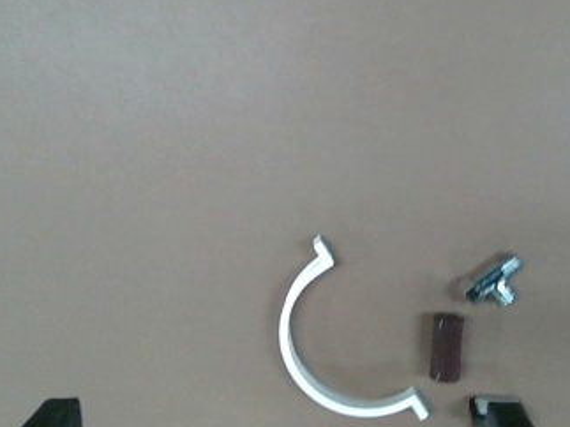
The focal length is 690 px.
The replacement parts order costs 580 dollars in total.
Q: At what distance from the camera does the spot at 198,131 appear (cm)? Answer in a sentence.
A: The spot at 198,131 sits about 65.3 centimetres away.
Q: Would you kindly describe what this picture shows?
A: A white C-shaped clip, a dark brown cylindrical piece and a small shiny metallic fitting lie on a plain brownish-grey surface, with dark gripper tips visible at the bottom edge.
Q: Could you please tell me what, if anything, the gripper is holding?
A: The gripper does not appear to be holding anything.
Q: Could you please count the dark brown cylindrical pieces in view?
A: There is one dark brown cylindrical piece.
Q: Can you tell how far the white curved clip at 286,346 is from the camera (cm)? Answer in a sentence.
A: I'd estimate 65.5 centimetres.
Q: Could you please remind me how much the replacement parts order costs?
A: The replacement parts order costs 580 dollars.
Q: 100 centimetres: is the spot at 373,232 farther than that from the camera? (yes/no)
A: no
